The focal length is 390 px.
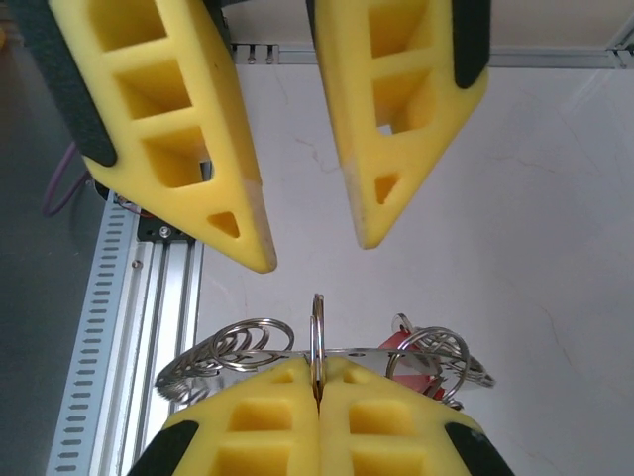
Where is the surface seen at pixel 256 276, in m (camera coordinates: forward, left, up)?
(0.460, 0.069, -0.045)

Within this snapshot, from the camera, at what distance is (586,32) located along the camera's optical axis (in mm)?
701

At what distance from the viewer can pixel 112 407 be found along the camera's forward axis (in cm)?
39.4

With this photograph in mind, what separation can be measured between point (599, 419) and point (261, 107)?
56.6cm

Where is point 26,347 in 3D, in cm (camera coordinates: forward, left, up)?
(41.5, 31.1, -11.8)

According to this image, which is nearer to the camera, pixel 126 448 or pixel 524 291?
pixel 126 448

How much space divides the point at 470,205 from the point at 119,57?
514mm

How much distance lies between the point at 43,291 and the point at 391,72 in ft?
1.654

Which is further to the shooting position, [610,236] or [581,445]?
[610,236]

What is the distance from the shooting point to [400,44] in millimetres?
72

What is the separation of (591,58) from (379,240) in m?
0.835

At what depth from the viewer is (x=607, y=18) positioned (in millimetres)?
679

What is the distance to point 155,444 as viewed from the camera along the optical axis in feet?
0.190

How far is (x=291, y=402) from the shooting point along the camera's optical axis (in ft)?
0.233

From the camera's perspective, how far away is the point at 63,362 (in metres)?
0.412

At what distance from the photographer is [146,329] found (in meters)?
0.429

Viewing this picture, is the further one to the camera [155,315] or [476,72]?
[155,315]
